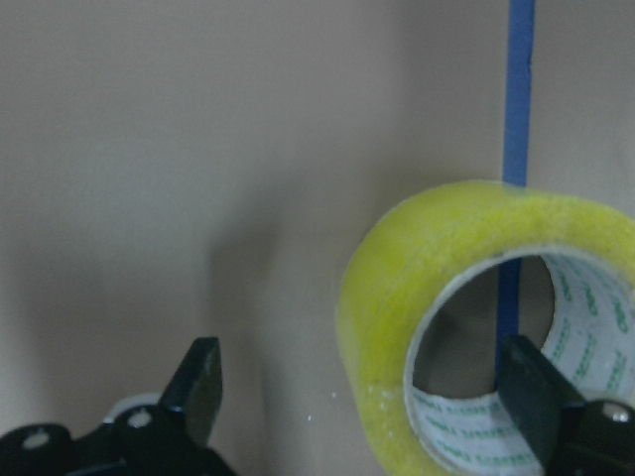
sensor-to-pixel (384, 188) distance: 0.18 meters
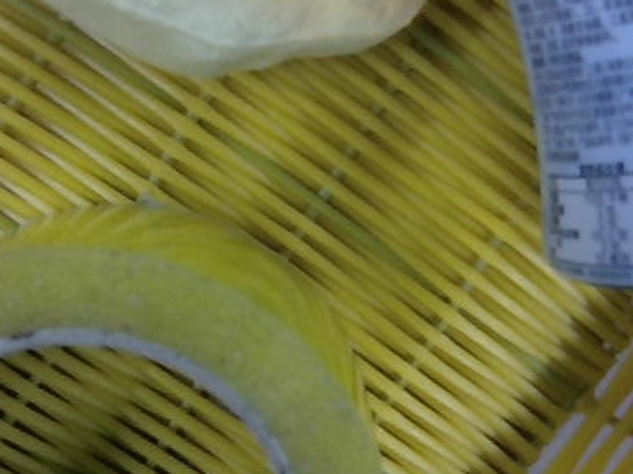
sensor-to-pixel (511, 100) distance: 0.18 meters
